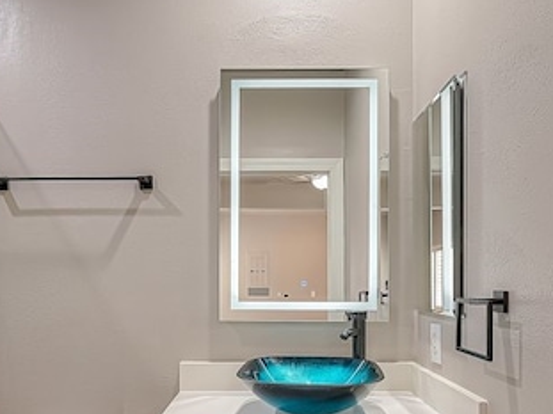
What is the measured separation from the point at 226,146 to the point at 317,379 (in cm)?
82

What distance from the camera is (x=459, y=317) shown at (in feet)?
5.10

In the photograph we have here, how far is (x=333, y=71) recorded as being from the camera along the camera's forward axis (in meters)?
2.12

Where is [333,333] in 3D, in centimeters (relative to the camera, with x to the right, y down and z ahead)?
(19, 43, 210)

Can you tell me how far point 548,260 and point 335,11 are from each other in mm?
1295

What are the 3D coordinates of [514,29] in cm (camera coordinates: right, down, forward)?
(49, -36, 134)

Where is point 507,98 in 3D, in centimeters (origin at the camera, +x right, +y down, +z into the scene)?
(49, -23, 137)

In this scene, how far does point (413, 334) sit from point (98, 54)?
143cm

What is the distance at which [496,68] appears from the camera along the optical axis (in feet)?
4.70

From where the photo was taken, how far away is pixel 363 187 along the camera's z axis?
6.91 ft

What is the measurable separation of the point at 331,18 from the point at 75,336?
1.38 m

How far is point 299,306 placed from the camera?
207 cm

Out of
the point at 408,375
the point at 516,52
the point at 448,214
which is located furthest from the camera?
the point at 408,375

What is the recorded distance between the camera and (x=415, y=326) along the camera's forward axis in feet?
6.92

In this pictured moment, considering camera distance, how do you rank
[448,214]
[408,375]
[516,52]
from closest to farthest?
1. [516,52]
2. [448,214]
3. [408,375]

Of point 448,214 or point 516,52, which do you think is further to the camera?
point 448,214

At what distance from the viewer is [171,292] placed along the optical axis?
2086 mm

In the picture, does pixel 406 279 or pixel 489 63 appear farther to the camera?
pixel 406 279

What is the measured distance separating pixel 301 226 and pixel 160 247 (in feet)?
1.57

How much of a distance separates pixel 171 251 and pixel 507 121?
117 cm

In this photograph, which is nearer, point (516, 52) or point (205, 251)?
point (516, 52)

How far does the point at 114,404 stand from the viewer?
2.05 meters

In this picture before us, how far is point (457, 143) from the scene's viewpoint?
5.41 ft
